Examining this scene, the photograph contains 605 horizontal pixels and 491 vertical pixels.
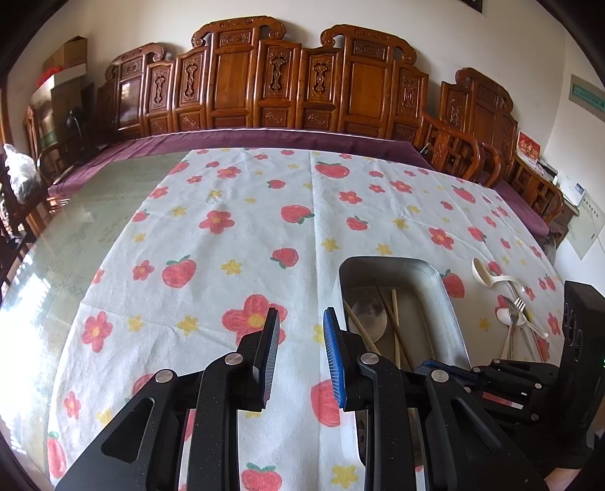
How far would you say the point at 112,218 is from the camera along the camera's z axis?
1.114 ft

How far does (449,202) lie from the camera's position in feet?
1.52

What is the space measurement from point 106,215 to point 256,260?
35.8 cm

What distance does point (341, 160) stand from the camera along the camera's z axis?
0.54 m

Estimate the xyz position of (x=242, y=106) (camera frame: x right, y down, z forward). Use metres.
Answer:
(-0.308, -0.784, 0.997)

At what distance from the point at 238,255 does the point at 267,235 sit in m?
0.06

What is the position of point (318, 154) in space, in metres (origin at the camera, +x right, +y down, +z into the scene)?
(0.043, -0.262, 0.554)

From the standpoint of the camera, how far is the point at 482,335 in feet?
0.77

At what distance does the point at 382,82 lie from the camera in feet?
2.96

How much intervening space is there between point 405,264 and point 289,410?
0.643 ft

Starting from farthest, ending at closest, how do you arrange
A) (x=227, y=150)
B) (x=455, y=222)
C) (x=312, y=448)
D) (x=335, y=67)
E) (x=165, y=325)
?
(x=335, y=67), (x=227, y=150), (x=455, y=222), (x=165, y=325), (x=312, y=448)

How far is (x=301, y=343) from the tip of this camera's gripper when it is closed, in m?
0.11

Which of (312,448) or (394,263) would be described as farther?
(394,263)

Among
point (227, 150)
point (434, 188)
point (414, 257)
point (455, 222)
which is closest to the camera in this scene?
point (414, 257)

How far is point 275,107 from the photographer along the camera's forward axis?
3.310 ft

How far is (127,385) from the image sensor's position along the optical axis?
0.535 ft

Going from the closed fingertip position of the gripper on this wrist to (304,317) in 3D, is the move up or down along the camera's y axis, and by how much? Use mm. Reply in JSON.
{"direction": "down", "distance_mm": 30}

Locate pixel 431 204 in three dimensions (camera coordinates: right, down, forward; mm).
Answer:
(281, -114, 441)

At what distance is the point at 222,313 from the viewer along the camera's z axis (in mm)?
240

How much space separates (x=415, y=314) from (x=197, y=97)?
1362 mm

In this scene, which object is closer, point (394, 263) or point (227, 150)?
point (394, 263)

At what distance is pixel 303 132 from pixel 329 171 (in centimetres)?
67.1

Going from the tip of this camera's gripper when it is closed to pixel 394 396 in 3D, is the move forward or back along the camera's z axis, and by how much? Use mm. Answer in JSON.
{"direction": "back", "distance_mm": 73}

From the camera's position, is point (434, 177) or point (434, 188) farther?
point (434, 177)

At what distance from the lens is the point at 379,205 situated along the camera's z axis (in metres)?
0.41

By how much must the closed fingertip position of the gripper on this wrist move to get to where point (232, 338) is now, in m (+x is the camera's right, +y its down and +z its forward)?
(-0.071, 0.049, 0.091)

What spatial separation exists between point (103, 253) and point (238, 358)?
0.37m
